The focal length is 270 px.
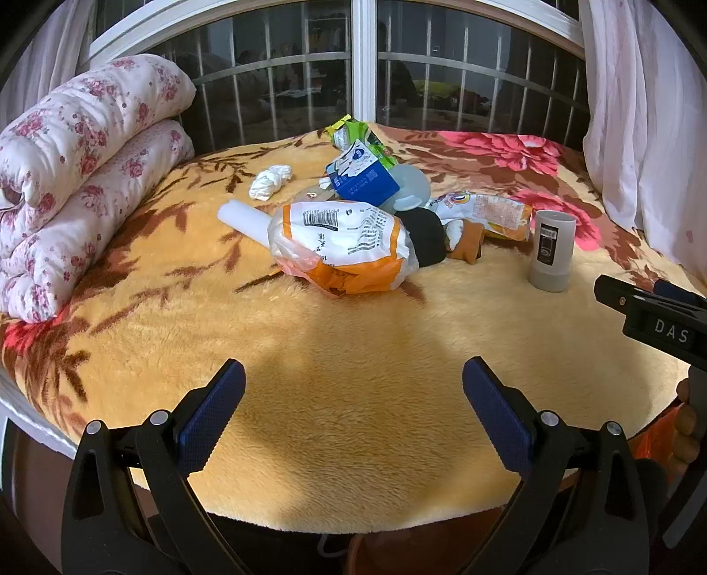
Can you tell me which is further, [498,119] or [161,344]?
[498,119]

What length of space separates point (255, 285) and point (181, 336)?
0.268 feet

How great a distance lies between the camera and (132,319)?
0.610ft

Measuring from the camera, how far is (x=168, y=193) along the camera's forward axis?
1.230 ft

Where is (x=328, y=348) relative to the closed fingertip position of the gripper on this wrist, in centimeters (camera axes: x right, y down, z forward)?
(-1.8, 0.6, 4.9)

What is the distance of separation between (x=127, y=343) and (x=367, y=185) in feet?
0.872

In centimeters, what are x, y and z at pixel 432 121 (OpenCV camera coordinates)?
(22.8, -48.8, 67.1)

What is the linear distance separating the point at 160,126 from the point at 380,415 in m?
0.664

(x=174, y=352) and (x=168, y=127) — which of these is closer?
(x=174, y=352)

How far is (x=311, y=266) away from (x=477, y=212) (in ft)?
0.676

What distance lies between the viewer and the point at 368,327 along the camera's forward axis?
7.63 inches

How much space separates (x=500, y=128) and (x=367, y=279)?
810 mm

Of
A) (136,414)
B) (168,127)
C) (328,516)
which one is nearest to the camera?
(328,516)

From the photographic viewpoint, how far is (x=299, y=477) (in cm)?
11.6

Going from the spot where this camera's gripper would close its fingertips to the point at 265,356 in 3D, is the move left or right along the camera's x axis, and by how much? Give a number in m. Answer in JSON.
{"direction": "left", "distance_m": 0.059}

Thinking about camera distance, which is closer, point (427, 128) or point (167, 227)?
point (167, 227)

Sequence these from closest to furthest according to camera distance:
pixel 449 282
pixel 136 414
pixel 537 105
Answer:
pixel 136 414 < pixel 449 282 < pixel 537 105

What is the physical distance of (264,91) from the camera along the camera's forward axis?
1.945 feet

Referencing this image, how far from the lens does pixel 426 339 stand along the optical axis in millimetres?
183

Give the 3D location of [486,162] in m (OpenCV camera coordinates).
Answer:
(0.279, -0.265, 0.487)

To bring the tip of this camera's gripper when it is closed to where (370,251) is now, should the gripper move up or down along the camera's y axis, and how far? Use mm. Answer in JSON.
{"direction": "up", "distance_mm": 62}

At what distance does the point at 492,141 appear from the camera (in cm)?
56.2

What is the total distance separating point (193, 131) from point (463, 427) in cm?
95.9

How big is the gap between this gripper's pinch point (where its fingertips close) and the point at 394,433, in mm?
51

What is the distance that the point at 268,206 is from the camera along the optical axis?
1.087ft

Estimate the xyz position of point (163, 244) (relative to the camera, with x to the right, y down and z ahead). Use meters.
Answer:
(-0.259, -0.059, 0.299)

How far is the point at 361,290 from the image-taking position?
0.206m
